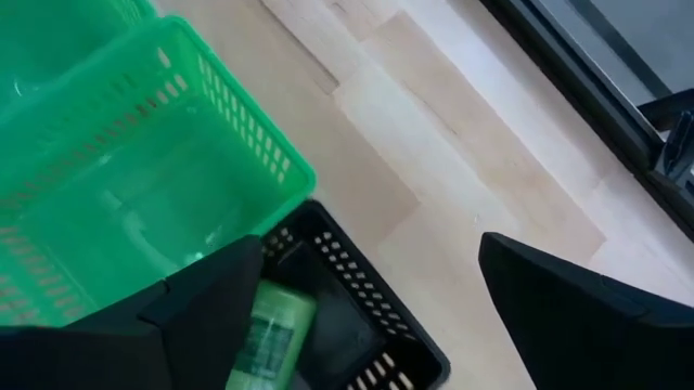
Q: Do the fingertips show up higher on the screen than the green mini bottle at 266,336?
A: yes
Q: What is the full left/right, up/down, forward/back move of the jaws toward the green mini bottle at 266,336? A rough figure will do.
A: left 52 millimetres, down 80 millimetres, forward 52 millimetres
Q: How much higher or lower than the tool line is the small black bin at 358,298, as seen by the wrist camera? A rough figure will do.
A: down 79 millimetres
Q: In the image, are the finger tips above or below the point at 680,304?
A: above
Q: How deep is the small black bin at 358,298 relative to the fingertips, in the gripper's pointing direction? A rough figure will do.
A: 84 millimetres
